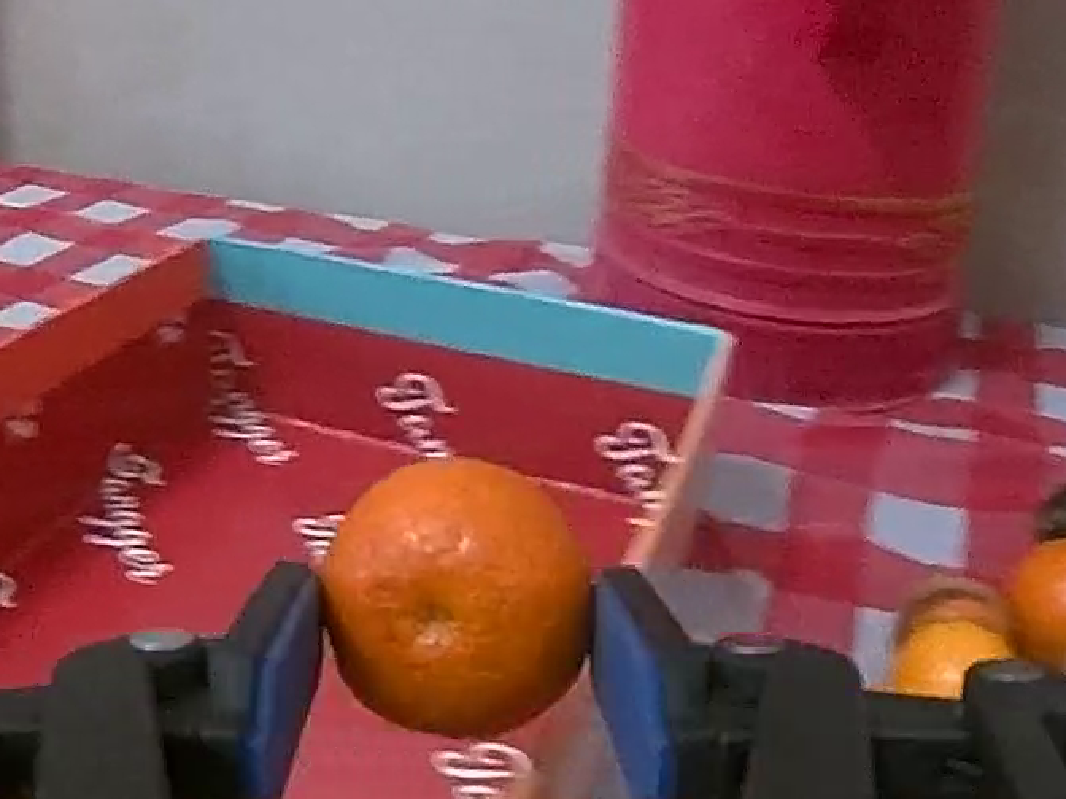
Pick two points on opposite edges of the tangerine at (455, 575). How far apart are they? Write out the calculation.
Physical span ≈ 3.1 cm
Edge pixels: (450, 738), (460, 457)
Apparent span = √((460 - 450)² + (738 - 457)²) = 281 px
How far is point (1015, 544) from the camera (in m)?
0.322
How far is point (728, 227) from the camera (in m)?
0.394
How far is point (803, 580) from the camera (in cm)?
30.9
